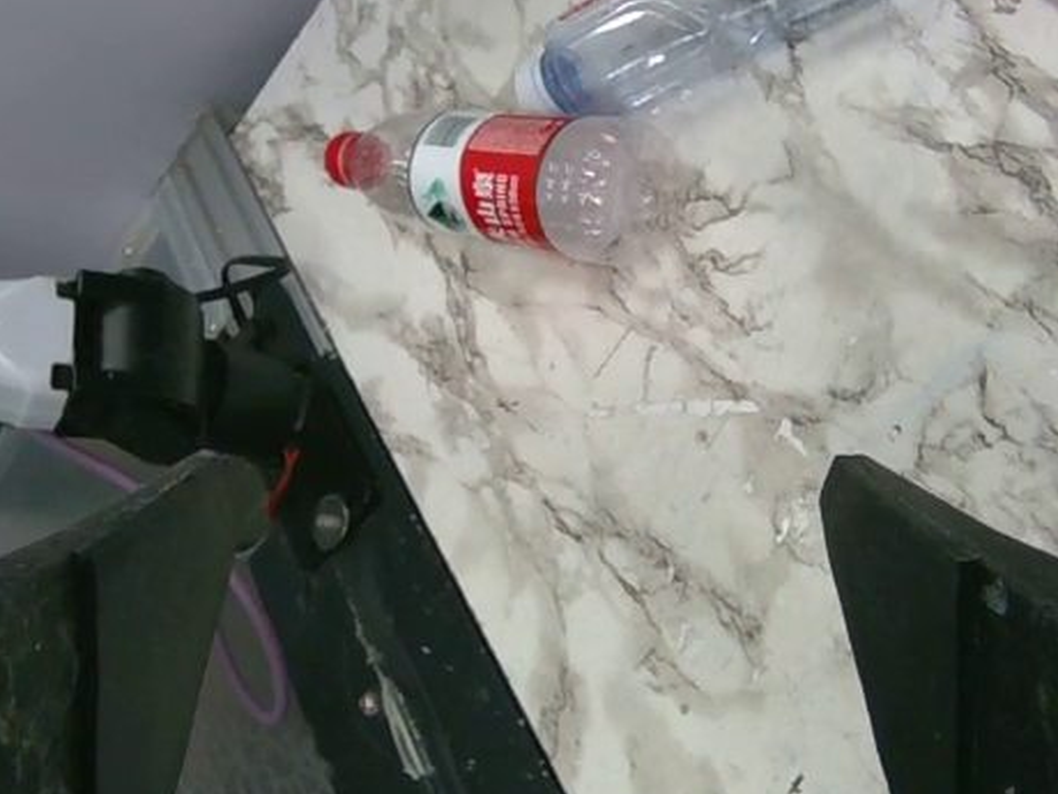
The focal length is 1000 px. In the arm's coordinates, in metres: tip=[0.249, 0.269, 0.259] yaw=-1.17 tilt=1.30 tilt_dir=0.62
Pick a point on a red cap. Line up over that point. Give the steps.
Red cap: at (343, 141)
Going straight down, the gripper lands at: (1010, 596)
Offset right in the picture: about -0.303 m
Offset up in the picture: about 0.267 m
Picture right, in the arm's axes = (cos(yaw), sin(yaw)) = (cos(-1.17), sin(-1.17)) = (0.390, -0.921)
Picture up, in the arm's axes = (-sin(yaw), cos(yaw)) = (0.921, 0.390)
Move = offset right * picture right + offset up * picture up = -0.303 * (0.390, -0.921) + 0.267 * (0.921, 0.390) = (0.128, 0.383) m
Goal = tip + move = (0.249, 0.269) + (0.128, 0.383) = (0.377, 0.652) m
Length of the move = sqrt(0.128^2 + 0.383^2) = 0.404 m
Lined up to begin with (within 0.02 m)? 0.404 >= 0.02, so no
